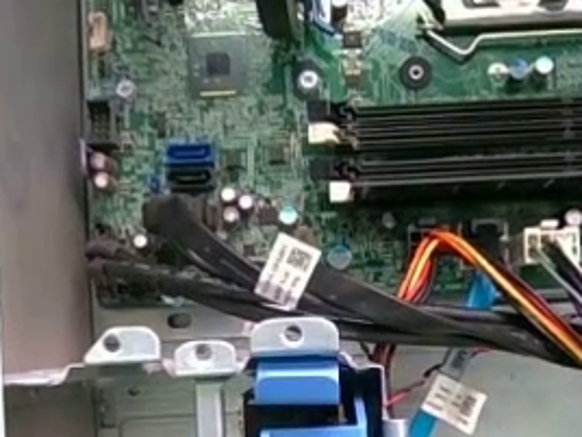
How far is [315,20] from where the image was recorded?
1.057 feet

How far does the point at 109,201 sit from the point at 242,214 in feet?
0.158

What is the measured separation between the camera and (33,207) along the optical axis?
9.79 inches

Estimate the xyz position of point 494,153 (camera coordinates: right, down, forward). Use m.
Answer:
(0.072, -0.022, 0.307)

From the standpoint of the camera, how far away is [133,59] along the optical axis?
1.062 ft

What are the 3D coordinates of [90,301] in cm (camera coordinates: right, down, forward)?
(-7.2, 3.0, 31.0)

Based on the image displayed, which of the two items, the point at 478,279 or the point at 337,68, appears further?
the point at 337,68

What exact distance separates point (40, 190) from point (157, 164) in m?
0.065

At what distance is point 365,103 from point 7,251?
147 millimetres

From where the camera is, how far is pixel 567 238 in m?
0.288

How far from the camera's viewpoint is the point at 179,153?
0.313 meters

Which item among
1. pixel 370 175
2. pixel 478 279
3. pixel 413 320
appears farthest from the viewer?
pixel 370 175

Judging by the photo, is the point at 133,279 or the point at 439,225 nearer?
the point at 133,279

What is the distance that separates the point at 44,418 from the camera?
25.9 cm

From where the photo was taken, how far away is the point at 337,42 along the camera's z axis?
32.2 centimetres

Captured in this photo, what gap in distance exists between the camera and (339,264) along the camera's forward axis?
308mm

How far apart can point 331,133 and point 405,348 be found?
79mm

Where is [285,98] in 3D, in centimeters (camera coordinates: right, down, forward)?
(-0.2, -4.2, 32.0)

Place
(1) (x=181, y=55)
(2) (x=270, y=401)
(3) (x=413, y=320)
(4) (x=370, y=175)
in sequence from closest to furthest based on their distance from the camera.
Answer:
(2) (x=270, y=401) → (3) (x=413, y=320) → (4) (x=370, y=175) → (1) (x=181, y=55)

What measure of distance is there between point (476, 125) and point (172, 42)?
11.4 cm

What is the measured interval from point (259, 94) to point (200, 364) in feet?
0.555

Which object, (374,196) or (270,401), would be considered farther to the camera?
(374,196)

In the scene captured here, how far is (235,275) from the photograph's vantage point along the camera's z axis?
0.820ft
